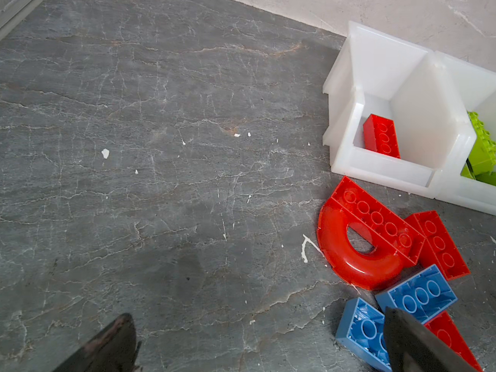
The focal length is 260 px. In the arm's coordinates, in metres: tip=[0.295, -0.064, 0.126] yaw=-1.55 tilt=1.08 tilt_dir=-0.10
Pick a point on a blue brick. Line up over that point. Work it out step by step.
Blue brick: at (422, 295)
Going straight down, the gripper lands at: (226, 354)
Error right in the image ~ 0.167 m
Error up in the image ~ 0.040 m
Image right, in the arm's axes = (cos(yaw), sin(yaw)) = (cos(-1.55), sin(-1.55)) = (0.021, -1.000)
Image up, in the arm's axes = (-sin(yaw), cos(yaw)) = (1.000, 0.021)
Move = error right * image right + error up * image up = 0.167 * (0.021, -1.000) + 0.040 * (1.000, 0.021) = (0.044, -0.166) m
Target = tip + move = (0.295, -0.064) + (0.044, -0.166) = (0.339, -0.230) m
Length of the move = sqrt(0.044**2 + (-0.166)**2) = 0.172 m
Lined up to begin with (within 0.02 m)? 0.172 >= 0.02, so no
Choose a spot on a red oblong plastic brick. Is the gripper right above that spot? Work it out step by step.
Red oblong plastic brick: at (440, 252)
Going straight down, the gripper lands at: (226, 354)
Error right in the image ~ 0.208 m
Error up in the image ~ 0.081 m
Image right, in the arm's axes = (cos(yaw), sin(yaw)) = (cos(-1.55), sin(-1.55)) = (0.021, -1.000)
Image up, in the arm's axes = (-sin(yaw), cos(yaw)) = (1.000, 0.021)
Move = error right * image right + error up * image up = 0.208 * (0.021, -1.000) + 0.081 * (1.000, 0.021) = (0.085, -0.206) m
Target = tip + move = (0.295, -0.064) + (0.085, -0.206) = (0.380, -0.270) m
Length of the move = sqrt(0.085**2 + (-0.206)**2) = 0.223 m
Lined up (within 0.02 m)? 0.223 >= 0.02, so no
